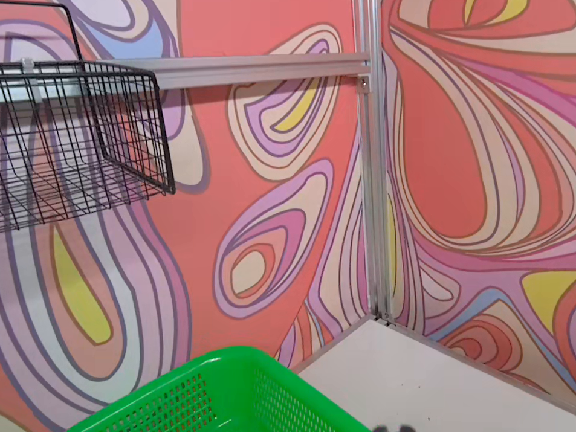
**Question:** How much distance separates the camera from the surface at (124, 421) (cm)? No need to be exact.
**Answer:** about 54 cm

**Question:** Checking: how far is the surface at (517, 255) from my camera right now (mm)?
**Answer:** about 556 mm

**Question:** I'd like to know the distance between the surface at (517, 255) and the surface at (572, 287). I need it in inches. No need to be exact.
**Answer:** about 3 in

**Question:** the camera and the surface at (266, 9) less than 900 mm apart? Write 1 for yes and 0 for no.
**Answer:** 1

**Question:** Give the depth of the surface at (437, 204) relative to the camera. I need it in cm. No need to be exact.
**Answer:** about 65 cm

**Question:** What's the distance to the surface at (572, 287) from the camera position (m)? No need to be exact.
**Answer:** about 0.50 m

